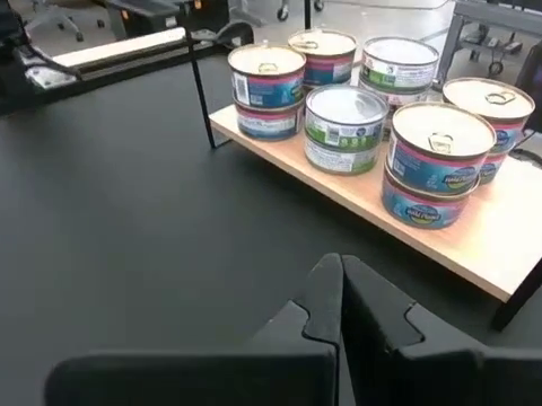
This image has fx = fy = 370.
Q1. Depth of the spot at pixel (95, 149) from the viewer? Report lengths in cm. Roughly is fine.
A1. 52 cm

Q2. I'd like to know the distance between the spot at pixel (370, 340) and the spot at pixel (95, 149). Report lengths in cm. Roughly is fine.
A2. 52 cm

Q3. Can you estimate how far the spot at pixel (299, 253) is from the spot at pixel (272, 199)? Report lengths in cm. Roughly is fine.
A3. 9 cm

Q4. Which of the spot at pixel (299, 253) and the spot at pixel (370, 340) is at the greater distance from the camera?
A4. the spot at pixel (299, 253)

Q5. Of the spot at pixel (420, 212) and the spot at pixel (121, 85), which sits deeper in the scene?
A5. the spot at pixel (121, 85)

Q6. How far into the scene is the spot at pixel (75, 164), counting from the camera? Report lengths in cm. Roughly is fine.
A6. 49 cm

Q7. If I drew a straight line from the spot at pixel (121, 85) to the spot at pixel (420, 212), how long would it be? Report lengths in cm. Roughly is fine.
A7. 57 cm

Q8. Camera-to-spot at pixel (272, 199) range? Report lengths in cm. Roughly is fine.
A8. 43 cm

